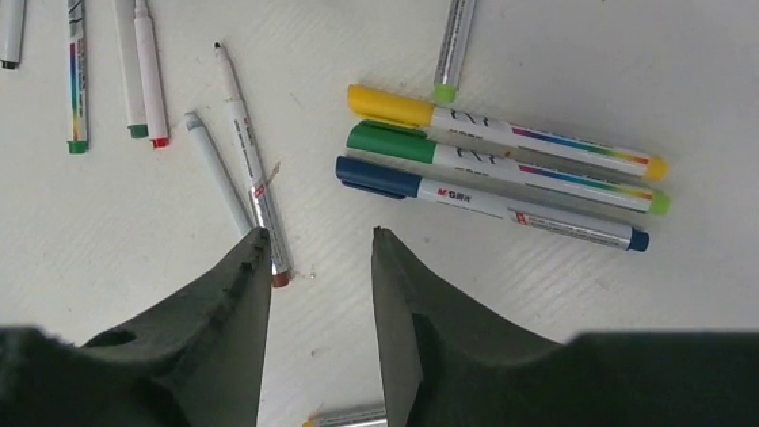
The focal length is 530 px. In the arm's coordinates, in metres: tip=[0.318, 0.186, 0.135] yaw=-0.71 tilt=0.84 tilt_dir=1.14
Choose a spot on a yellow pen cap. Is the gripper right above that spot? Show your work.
Yellow pen cap: at (381, 106)
Where the gripper would land: (390, 195)
Gap right in the picture ≈ -0.005 m
Gap up in the picture ≈ 0.042 m
Picture right, in the arm's axes = (cos(yaw), sin(yaw)) = (cos(-0.71), sin(-0.71)) = (0.758, -0.652)
Picture up, in the arm's axes = (-sin(yaw), cos(yaw)) = (0.652, 0.758)
Move = gap right · picture right + gap up · picture up = -0.005 · (0.758, -0.652) + 0.042 · (0.652, 0.758) = (0.024, 0.035) m
New position = tip + move = (0.318, 0.186) + (0.024, 0.035) = (0.342, 0.221) m
Distance to move = √(0.024² + 0.035²) = 0.042 m
Lined up (within 0.02 m)? 0.042 ≥ 0.02, so no
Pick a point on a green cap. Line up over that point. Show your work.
Green cap: at (372, 136)
Where the gripper would land: (390, 195)
Gap right in the picture ≈ -0.009 m
Gap up in the picture ≈ 0.028 m
Picture right, in the arm's axes = (cos(yaw), sin(yaw)) = (cos(-0.71), sin(-0.71)) = (0.758, -0.652)
Picture up, in the arm's axes = (-sin(yaw), cos(yaw)) = (0.652, 0.758)
Move = gap right · picture right + gap up · picture up = -0.009 · (0.758, -0.652) + 0.028 · (0.652, 0.758) = (0.011, 0.027) m
New position = tip + move = (0.318, 0.186) + (0.011, 0.027) = (0.329, 0.213) m
Distance to move = √(0.011² + 0.027²) = 0.029 m
Lined up before the move (within 0.02 m)? 0.029 ≥ 0.02, so no
